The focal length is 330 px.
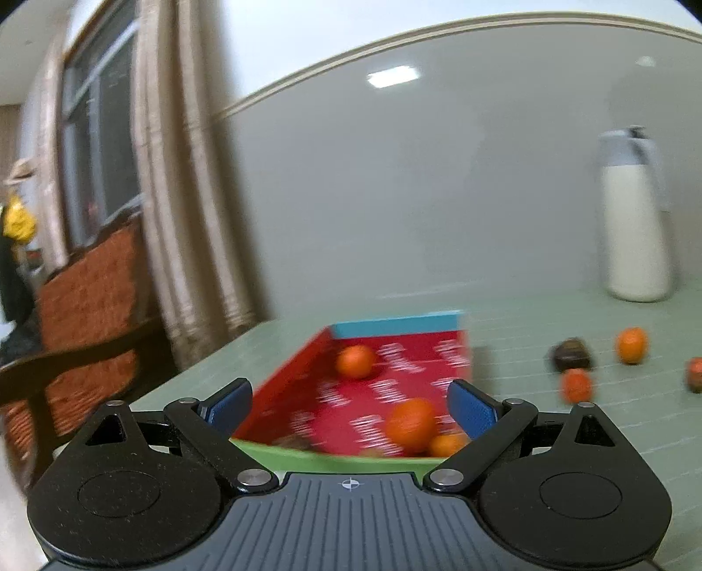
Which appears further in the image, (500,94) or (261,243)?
(261,243)

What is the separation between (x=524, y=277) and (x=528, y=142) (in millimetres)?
248

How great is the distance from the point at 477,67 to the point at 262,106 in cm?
47.9

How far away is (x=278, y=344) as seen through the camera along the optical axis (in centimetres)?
54.9

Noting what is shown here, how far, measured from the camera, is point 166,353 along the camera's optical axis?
0.743 metres

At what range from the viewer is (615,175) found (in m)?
0.338

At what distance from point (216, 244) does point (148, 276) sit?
24.4 centimetres

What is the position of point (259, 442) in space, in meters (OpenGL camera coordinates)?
(-0.075, -0.115, -0.248)

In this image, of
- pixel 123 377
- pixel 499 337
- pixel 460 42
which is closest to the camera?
pixel 499 337

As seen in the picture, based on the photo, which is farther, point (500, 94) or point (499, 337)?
point (500, 94)

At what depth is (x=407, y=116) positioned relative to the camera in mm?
541

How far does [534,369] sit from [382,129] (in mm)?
499

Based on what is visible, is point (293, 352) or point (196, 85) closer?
point (293, 352)

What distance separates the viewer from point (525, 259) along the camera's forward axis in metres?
0.529

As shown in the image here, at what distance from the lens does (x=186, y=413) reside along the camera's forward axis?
85 millimetres

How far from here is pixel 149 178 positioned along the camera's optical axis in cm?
62.5

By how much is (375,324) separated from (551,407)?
0.721 ft

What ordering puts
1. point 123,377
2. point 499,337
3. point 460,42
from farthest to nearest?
1. point 123,377
2. point 460,42
3. point 499,337

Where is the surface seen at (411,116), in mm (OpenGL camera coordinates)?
(116, 350, -538)

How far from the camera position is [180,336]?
691mm

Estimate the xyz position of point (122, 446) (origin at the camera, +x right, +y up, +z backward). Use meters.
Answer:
(-0.056, -0.035, -0.061)

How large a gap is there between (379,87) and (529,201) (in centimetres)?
35.6

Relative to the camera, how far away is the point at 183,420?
0.081m
